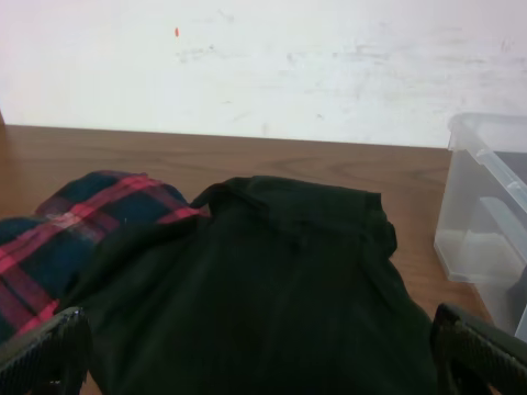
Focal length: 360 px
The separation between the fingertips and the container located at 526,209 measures 21.5 centimetres.
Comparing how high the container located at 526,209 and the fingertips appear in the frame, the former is higher.
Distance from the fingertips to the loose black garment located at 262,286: 18.0 centimetres.
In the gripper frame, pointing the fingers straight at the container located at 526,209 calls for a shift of 17.2 centimetres to the right and 3.1 centimetres down.
